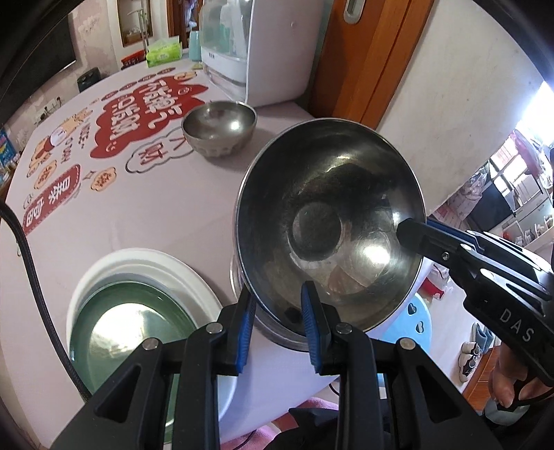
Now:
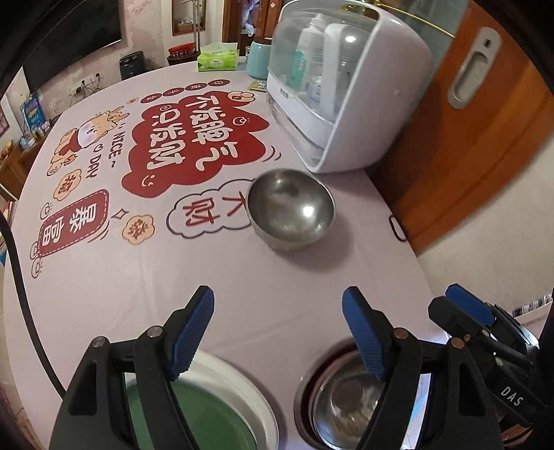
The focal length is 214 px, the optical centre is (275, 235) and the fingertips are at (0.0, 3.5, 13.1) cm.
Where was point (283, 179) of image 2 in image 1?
[211, 108]
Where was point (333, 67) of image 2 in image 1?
[239, 22]
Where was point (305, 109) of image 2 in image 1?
[227, 59]
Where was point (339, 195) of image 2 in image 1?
[269, 119]
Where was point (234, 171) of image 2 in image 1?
[179, 121]
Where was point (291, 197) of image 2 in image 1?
[219, 118]
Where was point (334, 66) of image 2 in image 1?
[239, 21]
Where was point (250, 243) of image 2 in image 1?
[192, 162]
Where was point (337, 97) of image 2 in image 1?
[246, 41]
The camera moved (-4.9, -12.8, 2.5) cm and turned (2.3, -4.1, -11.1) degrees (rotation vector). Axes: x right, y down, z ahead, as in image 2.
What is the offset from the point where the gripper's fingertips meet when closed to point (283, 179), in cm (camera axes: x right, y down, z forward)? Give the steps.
Match in image 1: (211, 108)
Lens distortion: too large to triangulate
Estimated depth ≈ 27.1 cm
Right of the camera ≈ 0.9 cm
Down from the camera ≈ -7.3 cm
Offset = (right, down, depth) − fingertips = (0.9, -7.3, 27.1) − (0.0, 3.5, 13.1) = (0.9, -10.8, 14.0) cm
Between the fingers? no
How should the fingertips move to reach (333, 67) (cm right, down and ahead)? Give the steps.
Match in image 1: (239, 22)
Lens distortion: too large to triangulate
Estimated depth ≈ 19.6 cm
Right of the camera ≈ 7.2 cm
Down from the camera ≈ -20.8 cm
Offset = (right, down, depth) − fingertips = (7.2, -20.8, 19.6) − (0.0, 3.5, 13.1) = (7.2, -24.3, 6.5) cm
Between the fingers? no
